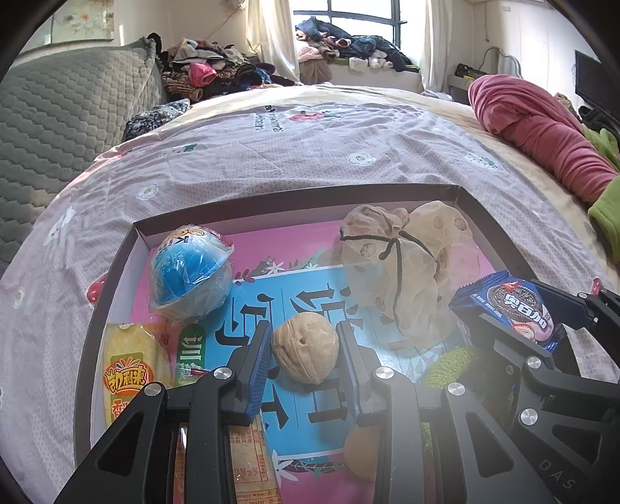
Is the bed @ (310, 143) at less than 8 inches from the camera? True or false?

false

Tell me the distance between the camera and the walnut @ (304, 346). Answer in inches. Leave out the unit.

3.9

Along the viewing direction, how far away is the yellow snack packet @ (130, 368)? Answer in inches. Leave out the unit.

3.6

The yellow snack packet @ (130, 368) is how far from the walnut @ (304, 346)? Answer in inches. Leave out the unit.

3.7

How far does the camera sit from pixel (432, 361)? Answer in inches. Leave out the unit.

4.5

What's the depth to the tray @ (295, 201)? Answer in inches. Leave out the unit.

7.3

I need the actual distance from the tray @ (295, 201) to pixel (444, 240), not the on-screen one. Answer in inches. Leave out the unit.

4.5

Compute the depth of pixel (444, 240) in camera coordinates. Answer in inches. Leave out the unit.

4.6

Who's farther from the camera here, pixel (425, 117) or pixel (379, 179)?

pixel (425, 117)

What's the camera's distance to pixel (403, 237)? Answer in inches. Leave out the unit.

4.7

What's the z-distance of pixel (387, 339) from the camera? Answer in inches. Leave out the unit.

5.0

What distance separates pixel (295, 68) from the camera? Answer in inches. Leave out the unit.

63.4

